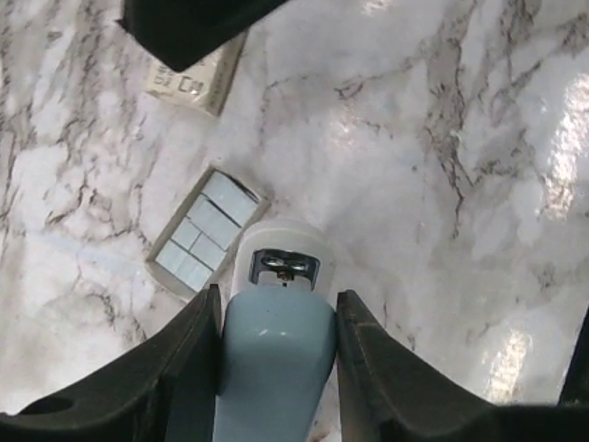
**Question:** Need depth of the table @ (481, 102) from the camera.
**Answer:** 236 mm

**Question:** depth from camera for the staples @ (207, 244)
**Answer:** 247 mm

**Question:** Please tell me the depth of the surface at (65, 253) as seen from the camera.
**Answer:** 267 mm

**Question:** Measure how far the staples @ (207, 244) and the table @ (481, 102) are from each other.
**Answer:** 135 mm

**Question:** What depth would a depth sensor at the camera report for the surface at (100, 344)?
**Answer:** 261 mm

**Question:** Camera-to-surface at (139, 239) range?
**Answer:** 261 mm

